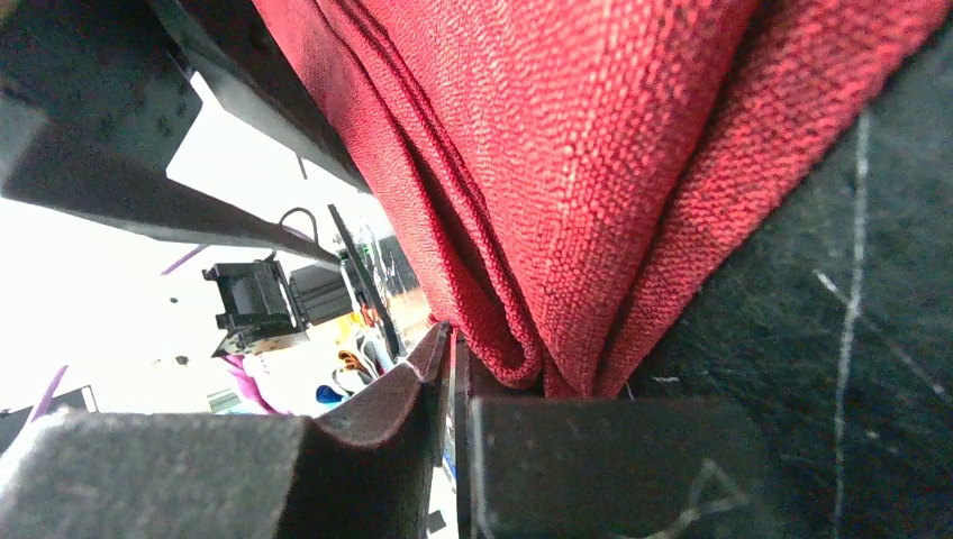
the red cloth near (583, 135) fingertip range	10 centimetres.
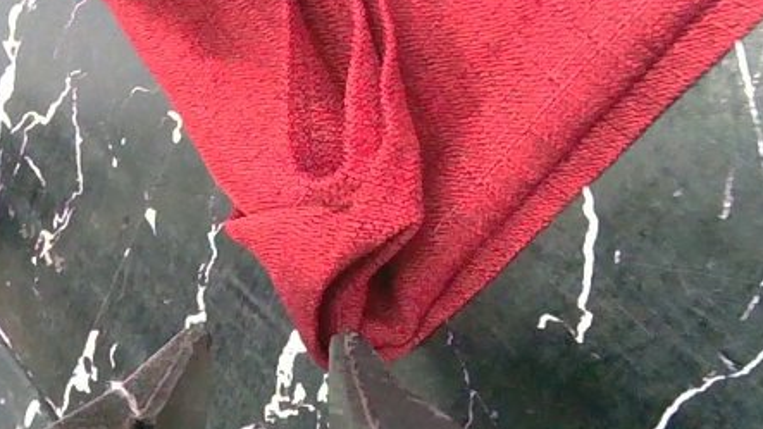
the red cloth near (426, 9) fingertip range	8 centimetres.
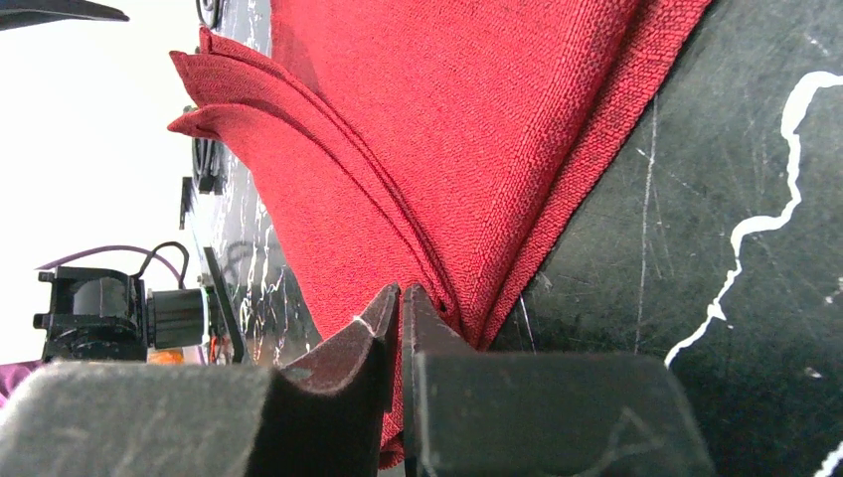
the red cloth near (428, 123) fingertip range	6 centimetres.
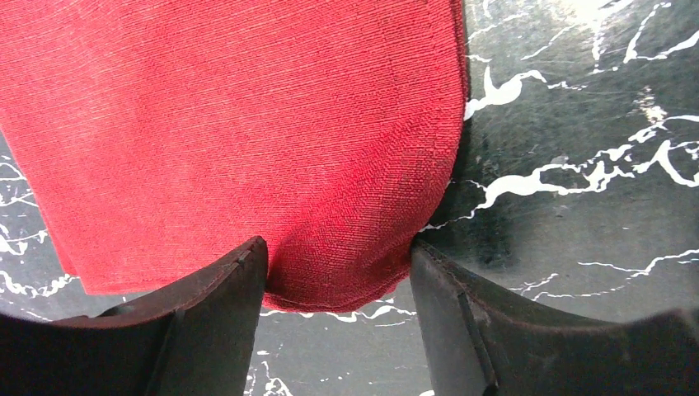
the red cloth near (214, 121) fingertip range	8 centimetres.
